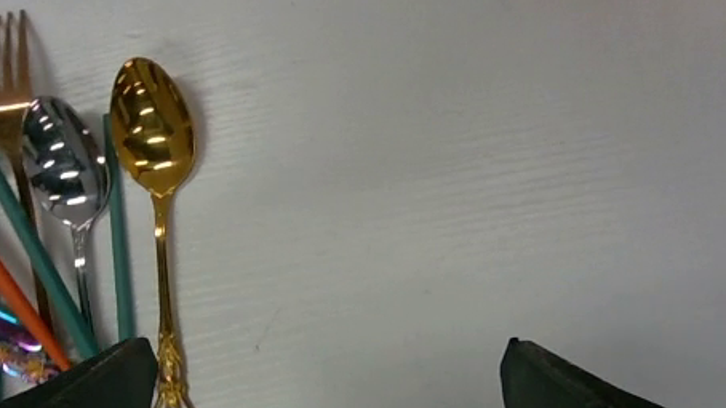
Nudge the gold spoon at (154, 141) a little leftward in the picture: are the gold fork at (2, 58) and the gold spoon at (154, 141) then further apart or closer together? Closer together
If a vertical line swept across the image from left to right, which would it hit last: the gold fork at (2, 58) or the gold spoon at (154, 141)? The gold spoon
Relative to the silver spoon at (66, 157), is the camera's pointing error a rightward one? Yes
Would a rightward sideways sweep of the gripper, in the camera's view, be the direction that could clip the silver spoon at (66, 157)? No
